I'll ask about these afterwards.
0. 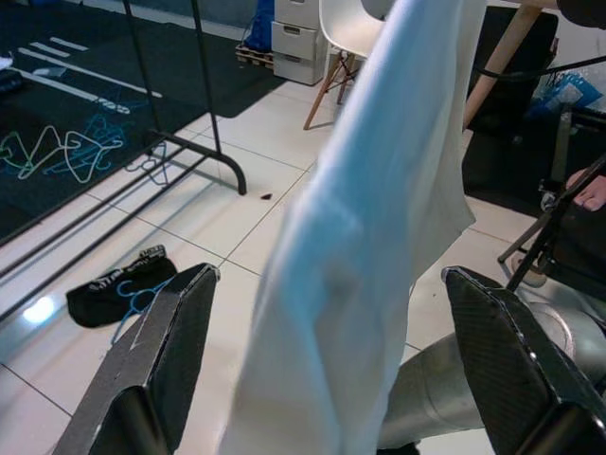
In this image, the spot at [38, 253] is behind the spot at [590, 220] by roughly 8.7in.
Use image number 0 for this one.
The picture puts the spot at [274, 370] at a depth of 3.8in.
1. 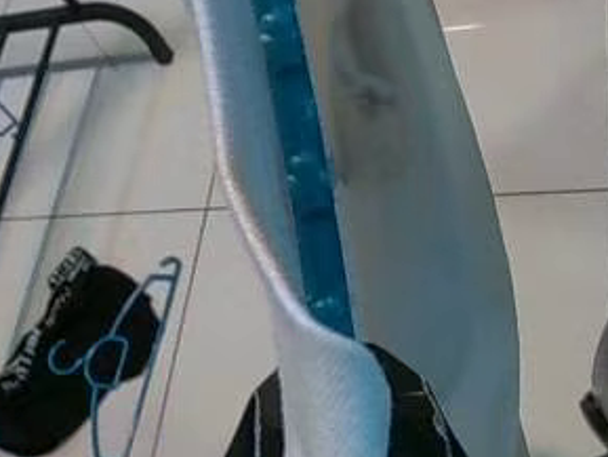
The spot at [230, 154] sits 3.1in from the camera.
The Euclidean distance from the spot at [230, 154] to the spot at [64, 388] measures 42.9in.
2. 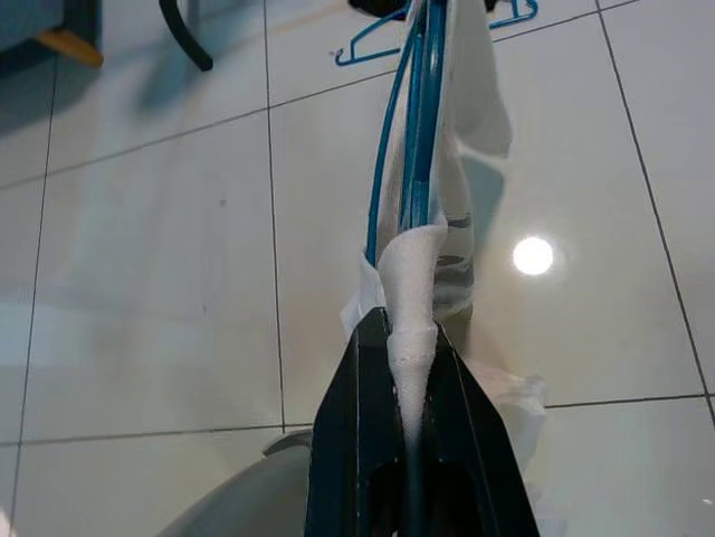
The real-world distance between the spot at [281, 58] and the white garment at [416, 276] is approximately 38.1in.
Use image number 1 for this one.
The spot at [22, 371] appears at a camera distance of 44.2in.
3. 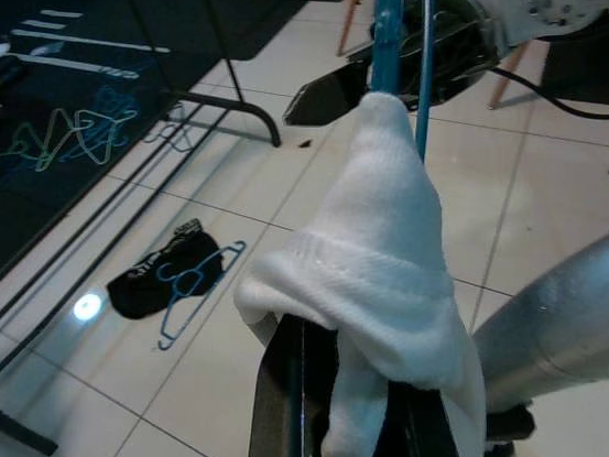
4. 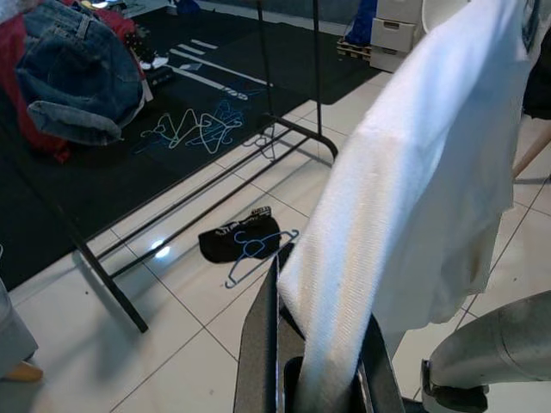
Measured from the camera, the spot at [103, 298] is 43.3in away.
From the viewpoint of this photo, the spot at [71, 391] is 35.7in away.
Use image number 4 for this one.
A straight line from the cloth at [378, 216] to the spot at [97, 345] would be 45.0in long.
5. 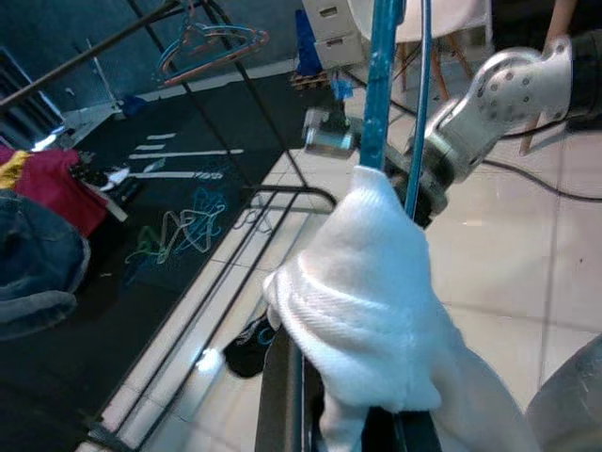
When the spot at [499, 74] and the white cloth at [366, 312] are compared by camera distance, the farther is the spot at [499, 74].
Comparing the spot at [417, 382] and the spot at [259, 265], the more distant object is the spot at [259, 265].
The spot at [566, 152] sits 47.2in from the camera.
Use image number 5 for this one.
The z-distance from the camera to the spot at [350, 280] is 2.5in.
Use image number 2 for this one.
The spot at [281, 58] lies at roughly 36.9in from the camera.
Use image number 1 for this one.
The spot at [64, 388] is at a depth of 43.4in.
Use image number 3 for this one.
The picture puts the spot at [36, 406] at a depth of 36.9in.
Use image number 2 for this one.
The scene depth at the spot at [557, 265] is 27.1in.
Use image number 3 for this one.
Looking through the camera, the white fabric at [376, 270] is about 2.6in away.
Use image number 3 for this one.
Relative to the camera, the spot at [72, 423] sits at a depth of 35.8in.
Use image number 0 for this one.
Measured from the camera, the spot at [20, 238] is 44.2in away.
